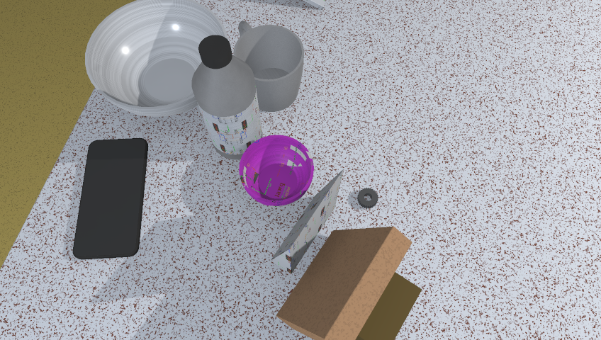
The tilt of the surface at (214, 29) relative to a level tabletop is 72°.
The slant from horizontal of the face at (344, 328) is 25°.
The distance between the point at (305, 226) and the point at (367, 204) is 0.146 m.
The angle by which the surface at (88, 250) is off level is 0°.
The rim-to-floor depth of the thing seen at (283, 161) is 0.039 m.
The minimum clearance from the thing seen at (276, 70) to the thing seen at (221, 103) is 0.010 m.
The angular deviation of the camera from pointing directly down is 24°.
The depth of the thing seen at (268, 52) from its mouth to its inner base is 0.075 m.
